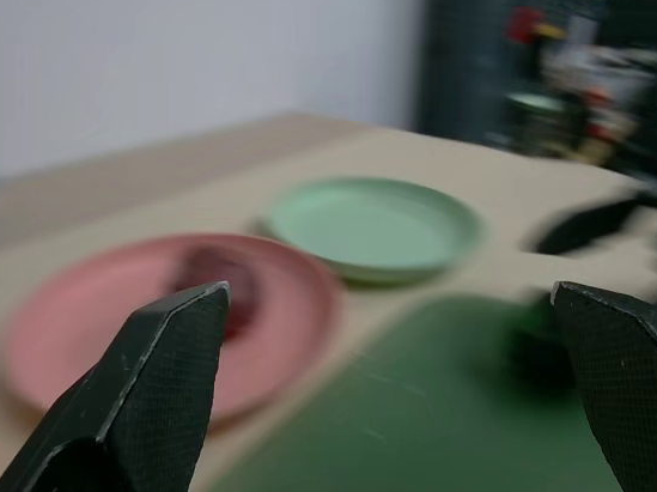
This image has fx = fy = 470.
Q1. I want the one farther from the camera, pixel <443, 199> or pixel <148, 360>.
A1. pixel <443, 199>

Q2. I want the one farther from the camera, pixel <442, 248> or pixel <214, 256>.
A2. pixel <442, 248>

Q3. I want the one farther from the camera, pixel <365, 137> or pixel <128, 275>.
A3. pixel <365, 137>

